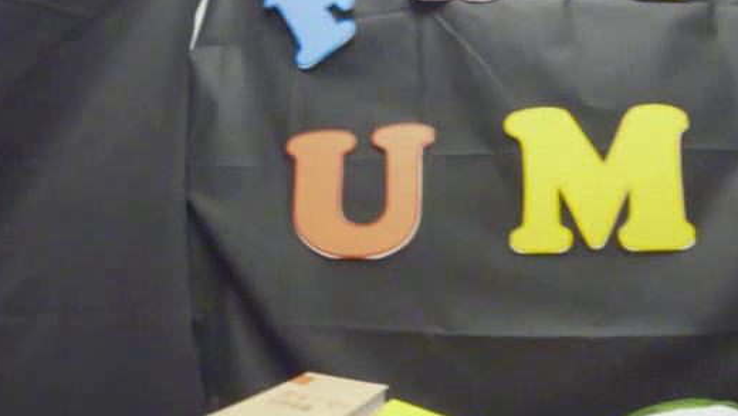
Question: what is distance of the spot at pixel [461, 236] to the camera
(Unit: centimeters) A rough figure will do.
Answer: 87

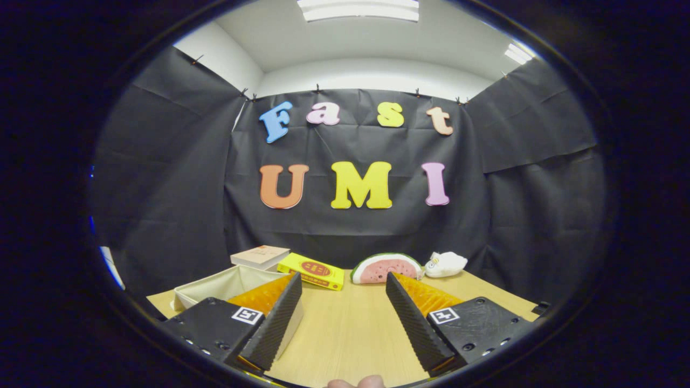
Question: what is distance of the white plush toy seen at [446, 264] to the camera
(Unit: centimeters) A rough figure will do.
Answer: 61

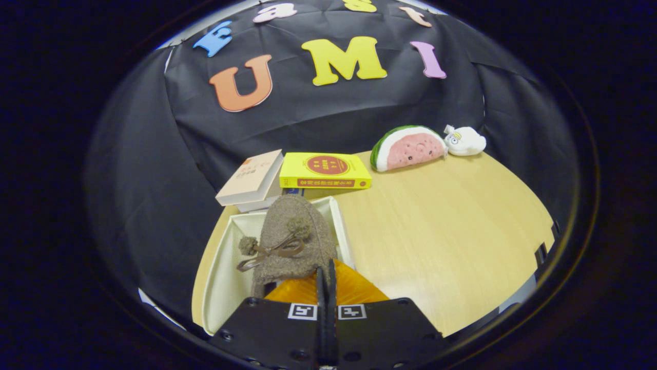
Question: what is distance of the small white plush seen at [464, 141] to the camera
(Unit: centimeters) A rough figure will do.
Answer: 48

